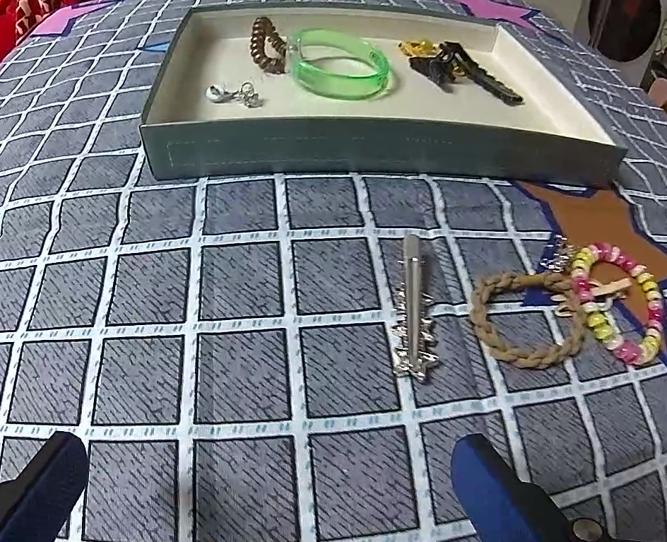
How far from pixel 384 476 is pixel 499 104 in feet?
0.91

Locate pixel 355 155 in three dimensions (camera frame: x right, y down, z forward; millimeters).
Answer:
(12, -60, 219)

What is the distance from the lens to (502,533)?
7.6 centimetres

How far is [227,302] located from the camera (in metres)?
0.17

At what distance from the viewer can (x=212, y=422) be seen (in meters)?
0.14

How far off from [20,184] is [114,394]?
0.515ft

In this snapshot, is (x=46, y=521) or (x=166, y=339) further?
(x=166, y=339)

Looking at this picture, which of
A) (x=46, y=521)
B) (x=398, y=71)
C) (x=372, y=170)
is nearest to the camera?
(x=46, y=521)

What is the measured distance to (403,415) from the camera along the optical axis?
147 millimetres

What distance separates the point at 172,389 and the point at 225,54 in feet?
0.92

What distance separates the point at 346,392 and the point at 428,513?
0.05 meters

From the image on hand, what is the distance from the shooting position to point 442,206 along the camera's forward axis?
21.4 cm

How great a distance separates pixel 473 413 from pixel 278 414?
71mm

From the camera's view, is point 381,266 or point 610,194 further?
point 610,194

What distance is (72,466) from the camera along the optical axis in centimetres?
8.6

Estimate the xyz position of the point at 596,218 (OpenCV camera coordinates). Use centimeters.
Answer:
(16.1, -3.5, 23.0)

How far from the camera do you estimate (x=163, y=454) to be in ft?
0.42

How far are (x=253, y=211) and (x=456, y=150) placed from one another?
4.39 inches

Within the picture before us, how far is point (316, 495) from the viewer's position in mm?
127

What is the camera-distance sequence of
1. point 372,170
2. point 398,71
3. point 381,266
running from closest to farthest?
point 381,266, point 372,170, point 398,71

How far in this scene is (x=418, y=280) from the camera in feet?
0.57

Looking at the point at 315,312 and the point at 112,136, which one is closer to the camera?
the point at 315,312

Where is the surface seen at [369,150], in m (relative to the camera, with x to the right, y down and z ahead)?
(0.020, -0.061, 0.217)
